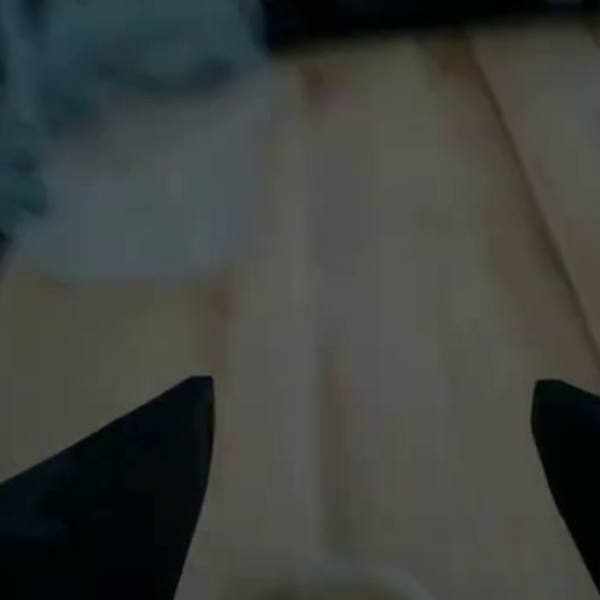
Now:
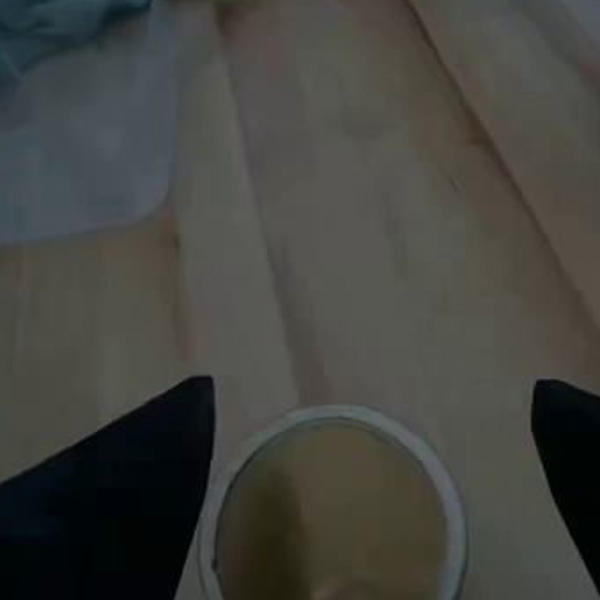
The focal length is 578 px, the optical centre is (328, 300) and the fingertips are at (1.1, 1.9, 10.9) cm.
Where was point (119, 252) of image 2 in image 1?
[170, 301]
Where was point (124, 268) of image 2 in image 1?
[171, 320]
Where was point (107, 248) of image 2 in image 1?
[157, 297]
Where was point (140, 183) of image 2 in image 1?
[203, 239]
